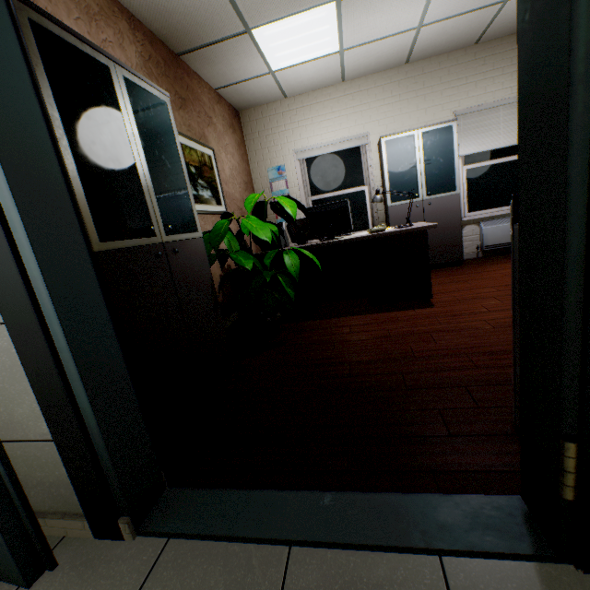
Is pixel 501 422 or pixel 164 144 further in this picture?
pixel 164 144

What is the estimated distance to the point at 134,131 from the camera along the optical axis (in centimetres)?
179

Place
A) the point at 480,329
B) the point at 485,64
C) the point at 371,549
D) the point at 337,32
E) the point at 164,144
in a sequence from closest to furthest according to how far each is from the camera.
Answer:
the point at 371,549
the point at 164,144
the point at 480,329
the point at 337,32
the point at 485,64

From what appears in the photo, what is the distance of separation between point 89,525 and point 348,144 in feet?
18.4

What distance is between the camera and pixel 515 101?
4.55 m

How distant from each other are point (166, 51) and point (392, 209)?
12.0 feet

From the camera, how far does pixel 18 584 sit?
1.06 meters

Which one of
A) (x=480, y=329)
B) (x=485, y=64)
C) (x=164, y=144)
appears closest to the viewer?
(x=164, y=144)

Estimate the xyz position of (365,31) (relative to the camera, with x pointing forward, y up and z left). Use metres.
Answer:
(3.70, 3.30, -0.88)

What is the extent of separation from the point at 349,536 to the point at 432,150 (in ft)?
16.5

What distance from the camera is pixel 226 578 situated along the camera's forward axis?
100cm

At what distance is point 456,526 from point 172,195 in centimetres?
234

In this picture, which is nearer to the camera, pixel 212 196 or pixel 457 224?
pixel 212 196

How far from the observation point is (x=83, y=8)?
222cm

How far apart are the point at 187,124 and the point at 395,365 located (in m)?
3.52

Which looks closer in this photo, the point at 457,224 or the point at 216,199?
the point at 216,199

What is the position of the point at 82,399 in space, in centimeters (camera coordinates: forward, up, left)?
(107, -38, 77)

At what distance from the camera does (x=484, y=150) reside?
4.80m

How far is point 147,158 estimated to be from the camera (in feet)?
6.20

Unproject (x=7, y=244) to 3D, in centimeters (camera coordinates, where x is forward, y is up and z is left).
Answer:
(93, 16, 91)

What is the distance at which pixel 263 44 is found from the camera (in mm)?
3586

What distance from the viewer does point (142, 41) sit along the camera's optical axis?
113 inches

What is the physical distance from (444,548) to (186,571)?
0.89 meters
